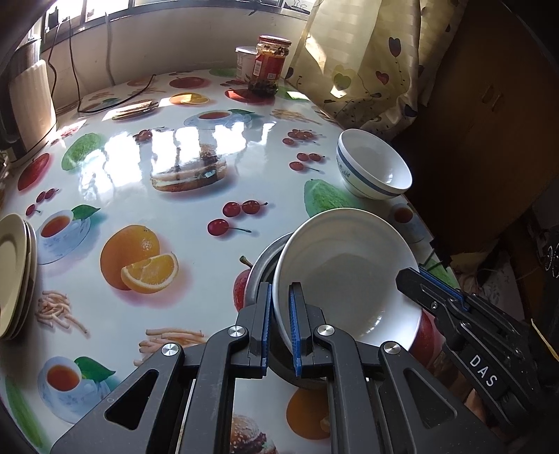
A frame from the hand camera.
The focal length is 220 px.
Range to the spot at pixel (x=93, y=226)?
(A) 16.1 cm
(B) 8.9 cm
A
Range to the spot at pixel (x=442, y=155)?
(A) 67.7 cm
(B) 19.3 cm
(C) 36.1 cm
A
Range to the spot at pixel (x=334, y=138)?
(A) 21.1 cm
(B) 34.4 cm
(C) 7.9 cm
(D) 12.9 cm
B
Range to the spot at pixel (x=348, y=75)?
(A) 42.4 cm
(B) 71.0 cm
A
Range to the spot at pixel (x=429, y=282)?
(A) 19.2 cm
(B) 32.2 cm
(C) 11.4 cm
C
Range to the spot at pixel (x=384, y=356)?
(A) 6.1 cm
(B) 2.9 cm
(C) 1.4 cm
A
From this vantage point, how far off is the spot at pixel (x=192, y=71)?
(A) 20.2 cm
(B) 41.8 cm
B
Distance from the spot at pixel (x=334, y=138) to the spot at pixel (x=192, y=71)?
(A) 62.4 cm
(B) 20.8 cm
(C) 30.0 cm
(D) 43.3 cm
D
